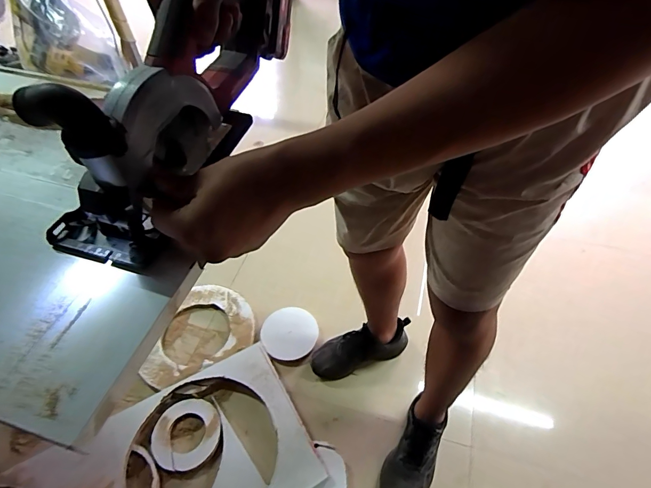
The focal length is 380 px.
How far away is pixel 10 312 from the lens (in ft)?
0.979

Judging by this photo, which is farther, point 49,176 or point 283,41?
point 283,41

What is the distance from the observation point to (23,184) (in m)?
0.400

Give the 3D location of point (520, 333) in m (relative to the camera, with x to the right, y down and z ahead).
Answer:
(0.570, 0.261, 1.090)

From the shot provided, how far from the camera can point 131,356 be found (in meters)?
0.279

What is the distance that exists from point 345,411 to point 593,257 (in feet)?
3.292

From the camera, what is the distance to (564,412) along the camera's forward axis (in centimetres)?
99.6

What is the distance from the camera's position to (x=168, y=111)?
13.37 inches

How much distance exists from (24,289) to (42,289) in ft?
0.051

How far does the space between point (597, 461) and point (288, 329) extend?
2.749 ft

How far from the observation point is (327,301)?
3.675 ft

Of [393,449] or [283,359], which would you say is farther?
[283,359]

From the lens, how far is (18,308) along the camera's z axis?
300 mm

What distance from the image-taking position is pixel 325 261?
1.171 meters

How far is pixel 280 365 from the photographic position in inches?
40.56

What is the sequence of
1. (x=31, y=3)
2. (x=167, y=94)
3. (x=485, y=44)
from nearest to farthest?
(x=485, y=44) → (x=167, y=94) → (x=31, y=3)

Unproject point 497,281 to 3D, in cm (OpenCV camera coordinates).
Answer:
(24.0, 5.2, 52.2)

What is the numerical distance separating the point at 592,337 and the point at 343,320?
0.782 m

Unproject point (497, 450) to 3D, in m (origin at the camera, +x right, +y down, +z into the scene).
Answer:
(0.413, 0.497, 0.899)

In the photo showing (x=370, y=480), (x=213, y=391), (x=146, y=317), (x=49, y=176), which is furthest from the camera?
(x=213, y=391)

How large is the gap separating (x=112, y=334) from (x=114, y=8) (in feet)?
5.682

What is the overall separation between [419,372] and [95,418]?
89.1 cm
